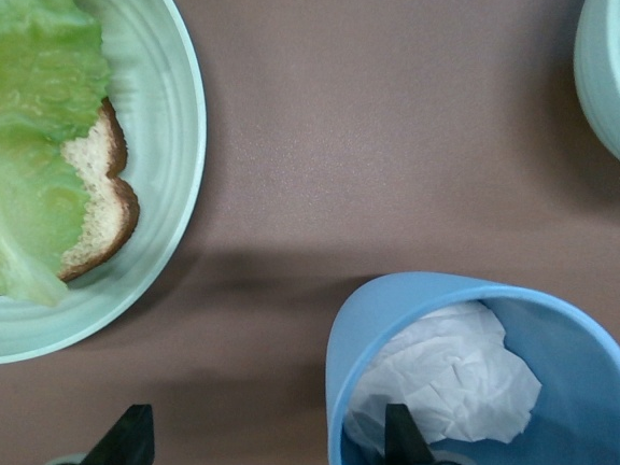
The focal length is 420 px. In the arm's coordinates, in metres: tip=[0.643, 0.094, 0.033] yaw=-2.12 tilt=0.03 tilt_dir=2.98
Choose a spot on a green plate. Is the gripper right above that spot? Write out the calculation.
Green plate: at (155, 90)
Spot straight below the gripper: (274, 373)
Offset right in the picture ≈ -0.049 m
Offset up in the picture ≈ 0.134 m
Picture right, in the arm's axes = (cos(yaw), sin(yaw)) = (cos(-2.12), sin(-2.12)) = (-0.522, -0.853)
Picture up, in the arm's axes = (-sin(yaw), cos(yaw)) = (0.853, -0.522)
Move = offset right × picture right + offset up × picture up = -0.049 × (-0.522, -0.853) + 0.134 × (0.853, -0.522) = (0.140, -0.028) m
Goal = tip + move = (0.643, 0.094) + (0.140, -0.028) = (0.783, 0.066) m
Distance to move = √(0.140² + (-0.028)²) = 0.143 m
Lined up (within 0.02 m)? 0.143 ≥ 0.02, so no
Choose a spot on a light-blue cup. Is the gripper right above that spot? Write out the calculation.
Light-blue cup: at (578, 441)
Spot straight below the gripper: (274, 373)
Offset right in the picture ≈ 0.093 m
Offset up in the picture ≈ 0.011 m, ignoring height (the point only appears below the landing spot because of the viewpoint)
Picture right, in the arm's axes = (cos(yaw), sin(yaw)) = (cos(-2.12), sin(-2.12)) = (-0.522, -0.853)
Picture up, in the arm's axes = (-sin(yaw), cos(yaw)) = (0.853, -0.522)
Move = offset right × picture right + offset up × picture up = 0.093 × (-0.522, -0.853) + 0.011 × (0.853, -0.522) = (-0.039, -0.085) m
Goal = tip + move = (0.643, 0.094) + (-0.039, -0.085) = (0.604, 0.009) m
Distance to move = √((-0.039)² + (-0.085)²) = 0.094 m
Lined up (within 0.02 m)? 0.094 ≥ 0.02, so no
